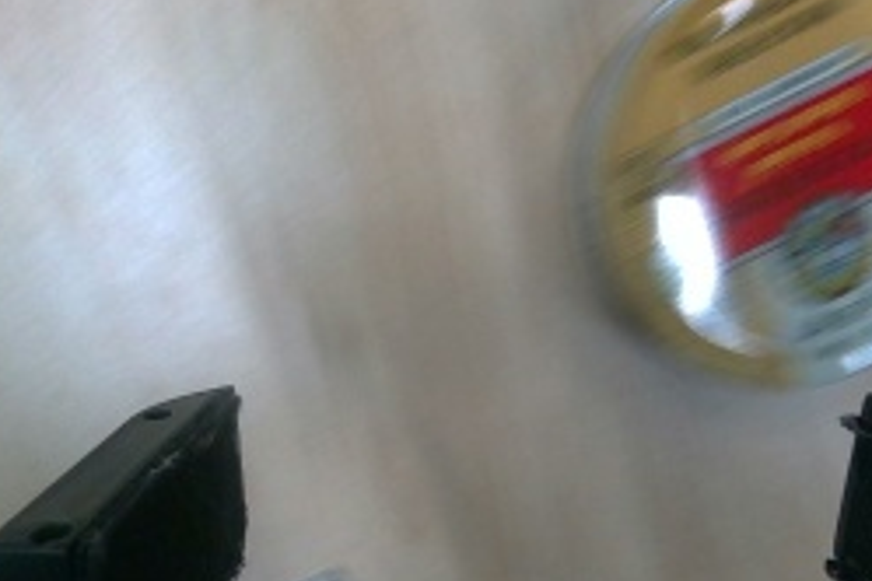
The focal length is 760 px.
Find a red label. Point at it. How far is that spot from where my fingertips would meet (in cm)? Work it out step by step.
Where the fingertips would meet: pixel (524, 442), depth ≈ 11.2 cm
Red label: pixel (824, 152), depth ≈ 12.1 cm
Forward = object depth - fingertip depth = 12.1 - 11.2 = 0.9 cm
Right of the fingertips ≈ 4.8 cm
Down from the fingertips ≈ -4.6 cm
Distance = √(forward² + right² + down²) = √(0.9² + 4.8² + (-4.6)²) = 6.7 cm
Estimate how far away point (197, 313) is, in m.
0.141
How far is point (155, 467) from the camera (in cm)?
7.5
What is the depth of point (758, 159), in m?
0.120
